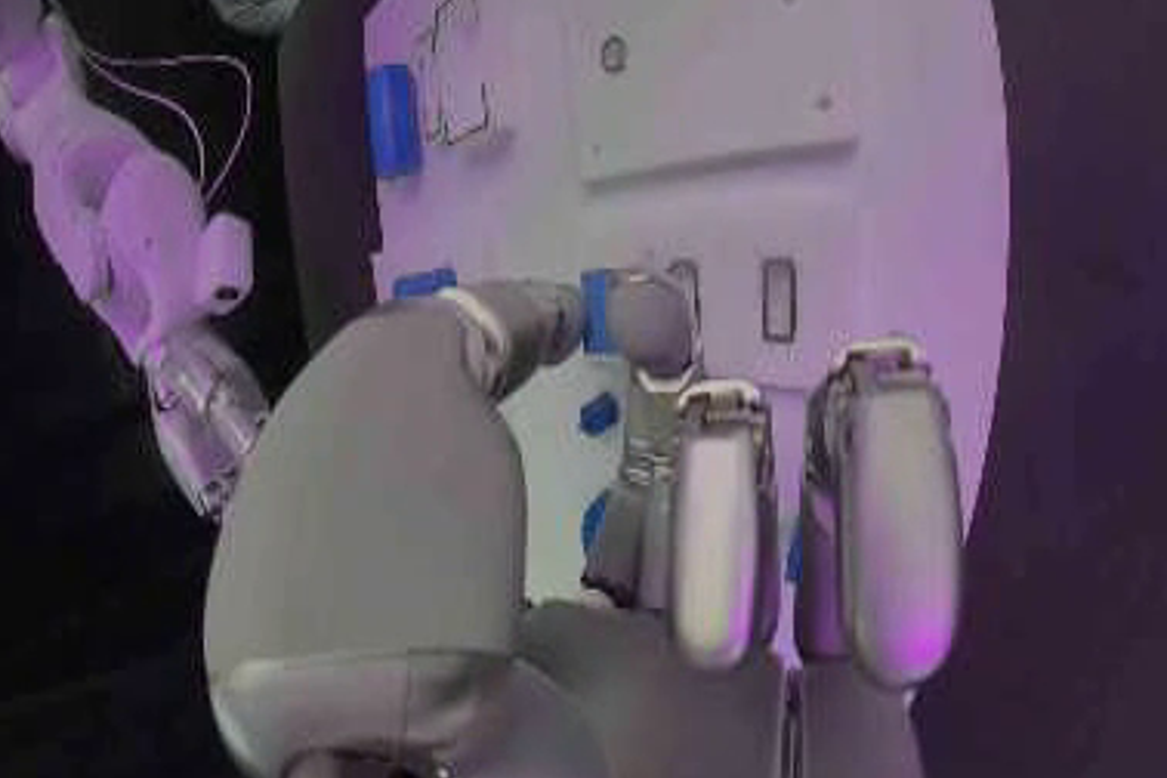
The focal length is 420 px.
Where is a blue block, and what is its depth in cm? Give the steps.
Location: (387, 91)
Edges: (386, 65), (399, 178)
Span in pixels = sqrt((399 - 386)^2 + (178 - 65)^2) = 114 px
Real span ≈ 6.3 cm
Distance = focal length * real span / span in pixels = 420 * 6.3 / 114 = 23.2 cm
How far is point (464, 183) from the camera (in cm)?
24.5
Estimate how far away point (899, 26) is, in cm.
9.0
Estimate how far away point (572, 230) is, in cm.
19.5
